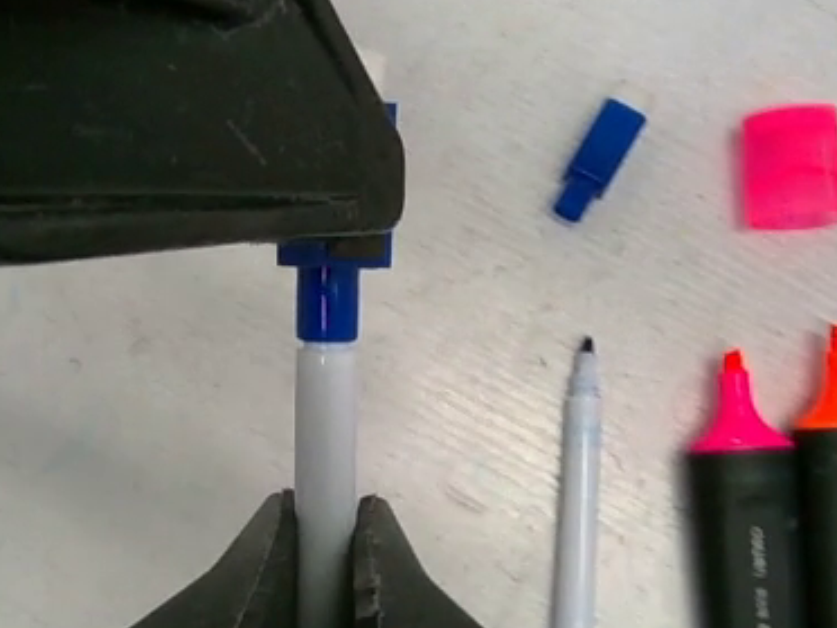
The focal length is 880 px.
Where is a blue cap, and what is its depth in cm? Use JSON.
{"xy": [619, 122], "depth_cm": 23.9}
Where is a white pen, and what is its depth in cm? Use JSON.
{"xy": [574, 568], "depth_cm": 23.8}
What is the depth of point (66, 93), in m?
0.074
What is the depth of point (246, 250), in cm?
25.5
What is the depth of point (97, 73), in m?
0.077
